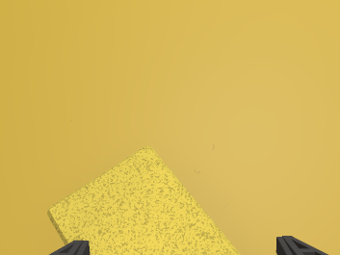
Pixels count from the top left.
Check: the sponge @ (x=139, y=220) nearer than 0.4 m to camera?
Yes.
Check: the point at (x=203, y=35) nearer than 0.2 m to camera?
No.
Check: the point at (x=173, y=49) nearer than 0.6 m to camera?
Yes.
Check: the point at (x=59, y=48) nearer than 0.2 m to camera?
No.
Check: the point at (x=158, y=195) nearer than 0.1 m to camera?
No.
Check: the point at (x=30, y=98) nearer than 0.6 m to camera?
Yes.
